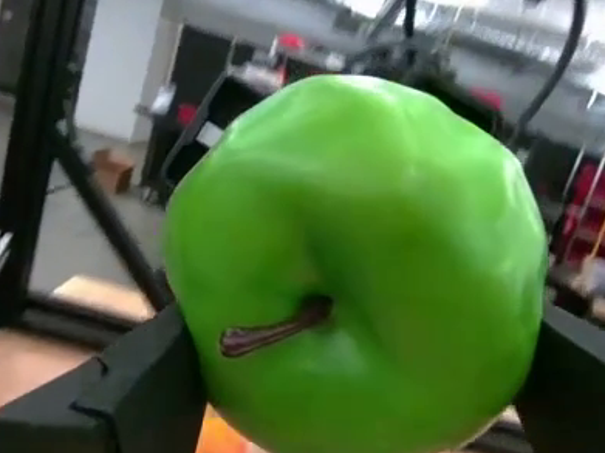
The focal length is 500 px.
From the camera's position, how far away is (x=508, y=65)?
4068mm

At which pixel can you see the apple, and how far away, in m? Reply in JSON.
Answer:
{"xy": [358, 296], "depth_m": 0.079}

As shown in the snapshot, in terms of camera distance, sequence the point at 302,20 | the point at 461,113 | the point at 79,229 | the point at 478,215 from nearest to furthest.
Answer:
the point at 478,215 → the point at 461,113 → the point at 79,229 → the point at 302,20

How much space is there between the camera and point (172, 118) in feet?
11.65

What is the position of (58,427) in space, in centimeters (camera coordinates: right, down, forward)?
(-2.5, 2.0, 5.1)

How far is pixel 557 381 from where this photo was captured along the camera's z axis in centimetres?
8.0

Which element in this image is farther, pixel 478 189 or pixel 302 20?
pixel 302 20

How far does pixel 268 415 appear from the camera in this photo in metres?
0.08

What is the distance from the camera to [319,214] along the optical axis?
0.08 metres

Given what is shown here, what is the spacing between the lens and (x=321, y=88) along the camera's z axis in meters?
0.09

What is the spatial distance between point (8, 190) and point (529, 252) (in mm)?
547

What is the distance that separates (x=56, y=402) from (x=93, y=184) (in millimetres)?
498

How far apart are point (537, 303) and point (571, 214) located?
16.178ft

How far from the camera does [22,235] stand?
0.52 metres

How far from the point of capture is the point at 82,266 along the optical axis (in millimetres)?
2591

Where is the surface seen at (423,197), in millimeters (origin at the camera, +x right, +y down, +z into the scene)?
(18, -4, 75)

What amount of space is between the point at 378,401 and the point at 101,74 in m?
5.04

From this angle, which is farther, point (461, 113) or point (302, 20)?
point (302, 20)
